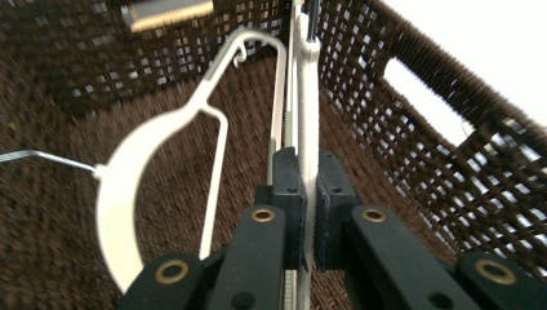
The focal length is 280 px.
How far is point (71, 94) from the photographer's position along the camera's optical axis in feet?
0.85

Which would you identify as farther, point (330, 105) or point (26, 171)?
point (330, 105)

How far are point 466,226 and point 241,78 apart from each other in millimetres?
250

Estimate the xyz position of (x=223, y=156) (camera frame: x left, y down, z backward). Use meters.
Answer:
(0.047, 0.002, -0.262)

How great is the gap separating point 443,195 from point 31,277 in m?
0.27

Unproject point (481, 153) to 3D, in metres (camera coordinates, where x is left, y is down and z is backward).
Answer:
(-0.131, -0.001, -0.175)

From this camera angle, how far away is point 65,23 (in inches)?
8.48

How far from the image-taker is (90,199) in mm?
235

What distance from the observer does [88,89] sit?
0.26m

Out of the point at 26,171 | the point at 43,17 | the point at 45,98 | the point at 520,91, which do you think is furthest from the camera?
the point at 520,91

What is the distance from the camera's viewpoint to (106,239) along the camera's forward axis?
0.492 feet

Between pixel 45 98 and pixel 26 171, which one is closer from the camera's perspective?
pixel 26 171

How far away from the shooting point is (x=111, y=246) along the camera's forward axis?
0.490 feet

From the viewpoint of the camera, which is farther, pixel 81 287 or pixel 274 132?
pixel 274 132

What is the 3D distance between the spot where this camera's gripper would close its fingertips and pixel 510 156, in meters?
0.14

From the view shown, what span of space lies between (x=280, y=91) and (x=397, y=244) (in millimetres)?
258

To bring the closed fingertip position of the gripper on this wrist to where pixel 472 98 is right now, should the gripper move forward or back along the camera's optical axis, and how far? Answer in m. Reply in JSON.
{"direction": "forward", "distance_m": 0.052}

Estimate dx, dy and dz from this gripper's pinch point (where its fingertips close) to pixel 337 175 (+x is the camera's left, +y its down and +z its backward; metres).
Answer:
(-0.011, -0.001, 0.025)

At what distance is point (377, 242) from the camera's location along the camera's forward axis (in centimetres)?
6.3

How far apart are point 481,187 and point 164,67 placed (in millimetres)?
289

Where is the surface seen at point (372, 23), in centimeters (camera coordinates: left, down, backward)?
(-7.6, -10.1, -21.4)

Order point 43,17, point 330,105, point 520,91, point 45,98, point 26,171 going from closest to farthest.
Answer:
point 26,171
point 43,17
point 45,98
point 330,105
point 520,91

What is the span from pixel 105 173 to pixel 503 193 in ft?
0.79

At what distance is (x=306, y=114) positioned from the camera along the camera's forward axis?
88 mm

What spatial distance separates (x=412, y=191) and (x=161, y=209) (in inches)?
8.44

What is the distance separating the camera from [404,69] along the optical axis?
0.669 ft

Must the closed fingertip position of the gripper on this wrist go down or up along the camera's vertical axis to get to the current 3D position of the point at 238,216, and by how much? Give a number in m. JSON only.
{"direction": "down", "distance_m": 0.044}
